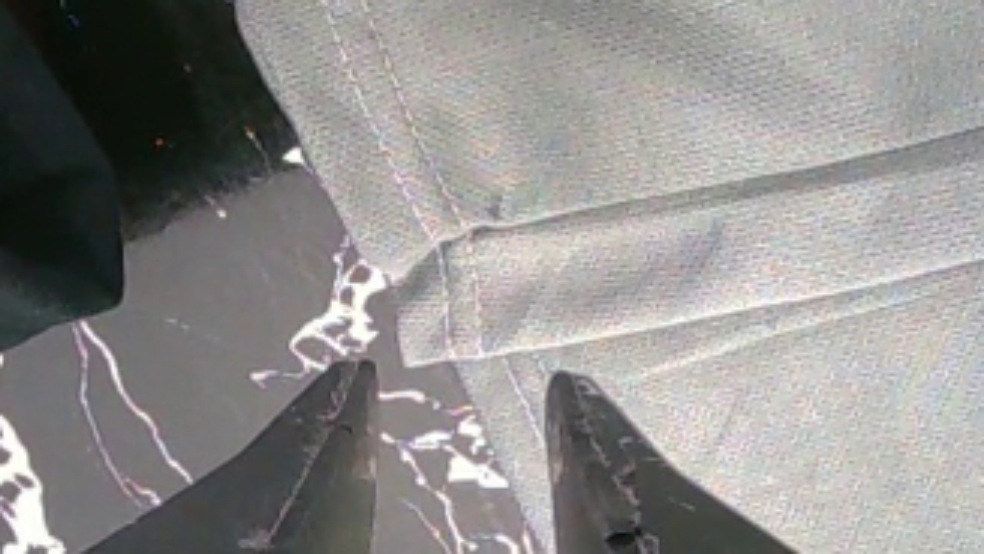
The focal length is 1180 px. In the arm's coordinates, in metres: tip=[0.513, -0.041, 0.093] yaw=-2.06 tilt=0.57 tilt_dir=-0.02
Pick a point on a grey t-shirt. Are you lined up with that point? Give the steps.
Grey t-shirt: pixel (865, 22)
Where the gripper would land: (569, 230)
Gap right in the picture ~ 0.046 m
Gap up in the picture ~ 0.039 m
Picture right, in the arm's axes = (cos(yaw), sin(yaw)) = (cos(-2.06), sin(-2.06)) = (-0.470, -0.883)
Picture up, in the arm's axes = (-sin(yaw), cos(yaw)) = (0.883, -0.470)
Move = gap right * picture right + gap up * picture up = 0.046 * (-0.470, -0.883) + 0.039 * (0.883, -0.470) = (0.013, -0.059) m
Goal = tip + move = (0.513, -0.041) + (0.013, -0.059) = (0.526, -0.100) m
Length of the move = sqrt(0.013**2 + (-0.059)**2) = 0.060 m
Lined up (within 0.02 m)? 0.060 >= 0.02, so no
